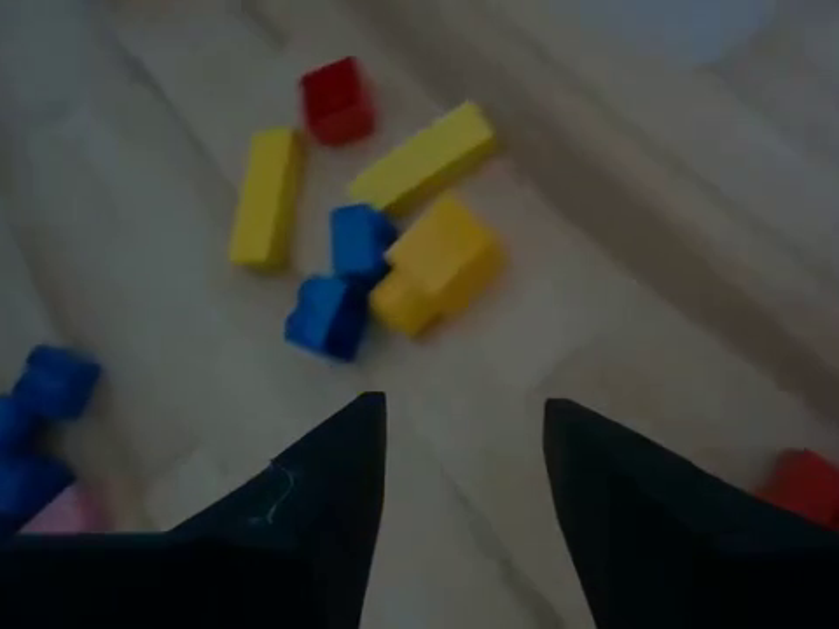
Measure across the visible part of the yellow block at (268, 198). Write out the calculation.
Actual size ≈ 2.8 cm
Edge pixels: (242, 194), (295, 202)
Size in pixels = √((295 − 242)² + (202 − 194)²) = 54 px
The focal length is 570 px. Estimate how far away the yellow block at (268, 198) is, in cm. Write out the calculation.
Distance from the camera = focal length × actual size / size in pixels = 570 × 2.8 / 54 = 29.6 cm
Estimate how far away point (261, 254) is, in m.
0.28
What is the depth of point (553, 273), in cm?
24.8
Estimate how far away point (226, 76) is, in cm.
34.0
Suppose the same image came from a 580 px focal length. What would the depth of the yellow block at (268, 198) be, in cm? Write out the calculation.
Distance from the camera = focal length × actual size / size in pixels = 580 × 2.8 / 54 = 30.1 cm
